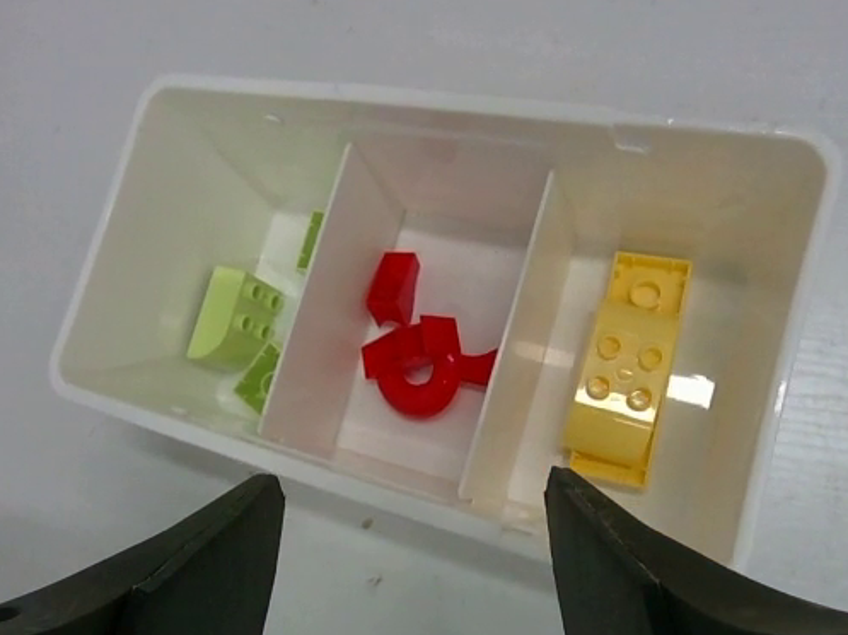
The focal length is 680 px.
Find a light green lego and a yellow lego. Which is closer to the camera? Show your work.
Light green lego: at (238, 313), depth ≈ 32.2 cm
Yellow lego: at (609, 432), depth ≈ 25.7 cm
Comparison: 25.7 < 32.2
Closer to the camera: yellow lego
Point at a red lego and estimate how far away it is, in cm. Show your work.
Pixel: (389, 301)
Edge pixels: (387, 321), (397, 253)
Size in pixels = sqrt((397 - 387)^2 + (321 - 253)^2) = 69 px
Physical size ≈ 3.3 cm
Distance from the camera = focal length * physical size / size in pixels = 680 * 3.3 / 69 = 32.5 cm
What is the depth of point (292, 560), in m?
0.33
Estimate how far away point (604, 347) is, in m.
0.26
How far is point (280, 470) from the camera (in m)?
0.23
